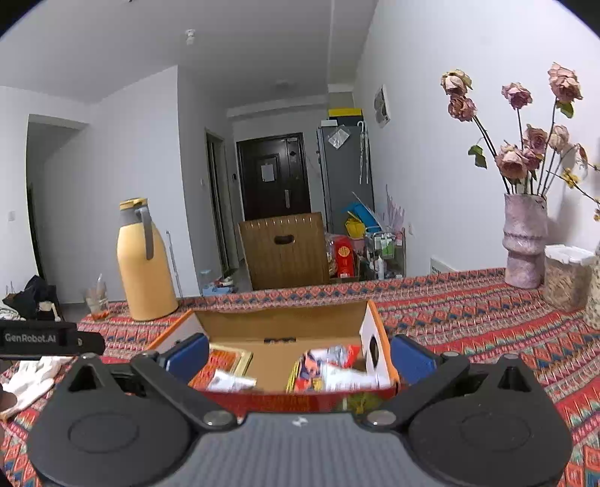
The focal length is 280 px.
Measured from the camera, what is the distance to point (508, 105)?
1.941ft

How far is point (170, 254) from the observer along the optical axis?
277.8 centimetres

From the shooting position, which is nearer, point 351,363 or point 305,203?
point 351,363

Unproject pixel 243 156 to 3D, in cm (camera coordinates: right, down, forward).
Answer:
(-101.5, -201.9, 458.5)

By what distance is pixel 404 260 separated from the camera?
2.067 meters

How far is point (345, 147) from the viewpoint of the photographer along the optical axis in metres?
2.865

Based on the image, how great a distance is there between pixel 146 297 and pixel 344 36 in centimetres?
286.5

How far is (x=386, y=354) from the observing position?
29.7 cm

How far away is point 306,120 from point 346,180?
2149 millimetres

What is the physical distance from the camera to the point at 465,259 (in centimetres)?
112.3

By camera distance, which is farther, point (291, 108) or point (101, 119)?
point (291, 108)

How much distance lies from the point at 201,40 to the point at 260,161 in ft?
9.021

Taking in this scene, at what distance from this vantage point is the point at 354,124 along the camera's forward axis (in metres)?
2.821

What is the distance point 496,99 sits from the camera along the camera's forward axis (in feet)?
2.105

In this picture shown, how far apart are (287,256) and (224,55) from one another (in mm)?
2653

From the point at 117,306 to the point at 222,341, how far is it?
0.503 meters

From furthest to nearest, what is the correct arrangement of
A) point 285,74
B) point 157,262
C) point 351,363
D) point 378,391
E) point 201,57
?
point 285,74 > point 201,57 > point 157,262 > point 351,363 > point 378,391

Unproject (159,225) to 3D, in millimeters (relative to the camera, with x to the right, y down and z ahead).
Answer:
(-1521, -485, 2700)

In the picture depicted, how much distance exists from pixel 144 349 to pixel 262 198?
4.550 meters

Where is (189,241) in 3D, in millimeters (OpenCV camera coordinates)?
(-1166, -299, 2745)

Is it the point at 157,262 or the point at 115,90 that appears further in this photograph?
the point at 115,90

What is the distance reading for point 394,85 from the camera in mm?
1613

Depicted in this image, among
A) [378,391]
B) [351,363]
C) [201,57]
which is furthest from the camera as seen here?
[201,57]
